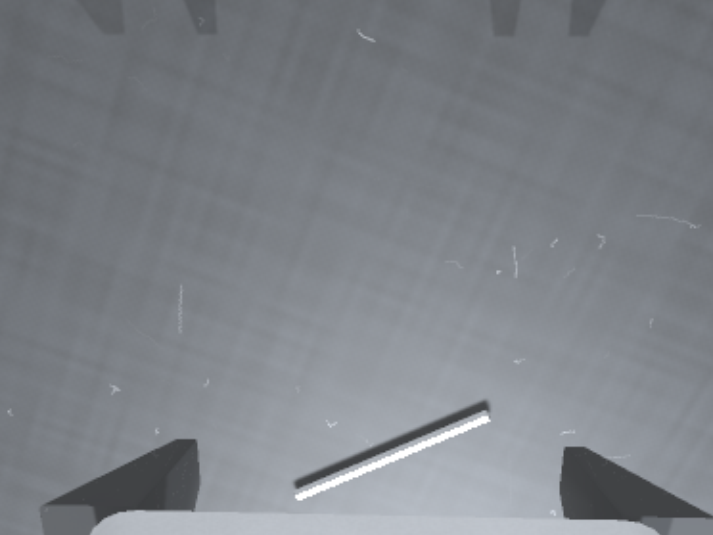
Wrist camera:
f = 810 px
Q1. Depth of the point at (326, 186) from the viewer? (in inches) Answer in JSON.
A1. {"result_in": 9.9}

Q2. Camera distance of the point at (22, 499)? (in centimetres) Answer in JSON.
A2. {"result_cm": 29.7}

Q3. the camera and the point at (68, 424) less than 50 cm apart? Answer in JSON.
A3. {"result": true}

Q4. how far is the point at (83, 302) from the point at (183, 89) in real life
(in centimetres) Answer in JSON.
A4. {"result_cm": 7.9}

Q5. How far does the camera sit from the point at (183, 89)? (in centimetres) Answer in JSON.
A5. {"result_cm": 24.2}

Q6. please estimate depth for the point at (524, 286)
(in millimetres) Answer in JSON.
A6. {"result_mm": 261}

